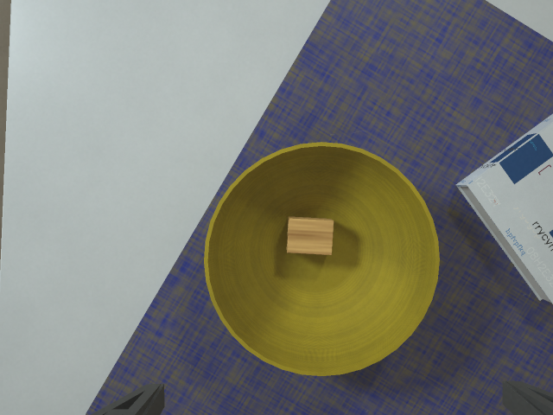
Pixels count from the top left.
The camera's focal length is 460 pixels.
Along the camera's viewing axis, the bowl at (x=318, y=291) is 41.0 centimeters out.
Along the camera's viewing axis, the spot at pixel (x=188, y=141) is 41.1 centimeters out.
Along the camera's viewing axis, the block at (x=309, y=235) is 38.4 centimeters out.
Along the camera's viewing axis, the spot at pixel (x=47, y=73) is 40.8 centimeters out.
